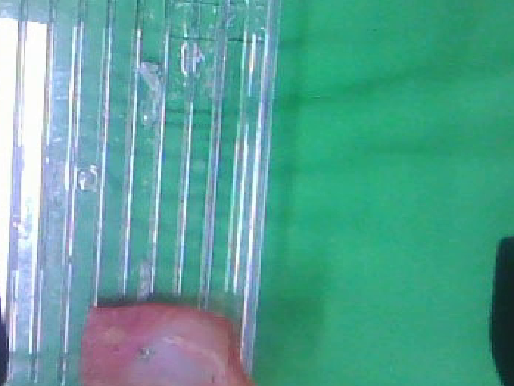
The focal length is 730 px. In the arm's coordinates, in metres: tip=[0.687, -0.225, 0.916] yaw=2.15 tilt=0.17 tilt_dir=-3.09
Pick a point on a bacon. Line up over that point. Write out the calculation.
Bacon: pixel (150, 352)
Spot straight below the gripper: (190, 90)
Error right in the picture ≈ -0.016 m
Error up in the picture ≈ -0.103 m
Picture right, in the arm's axes = (cos(yaw), sin(yaw)) = (cos(2.15), sin(2.15)) = (-0.547, 0.837)
Picture up, in the arm's axes = (-sin(yaw), cos(yaw)) = (-0.837, -0.547)
Move = error right * picture right + error up * picture up = -0.016 * (-0.547, 0.837) + (-0.103) * (-0.837, -0.547) = (0.095, 0.043) m
Target = tip + move = (0.687, -0.225) + (0.095, 0.043) = (0.782, -0.182) m
Length of the move = sqrt(0.095^2 + 0.043^2) = 0.104 m
Lined up before moving (within 0.02 m)? 0.104 >= 0.02, so no
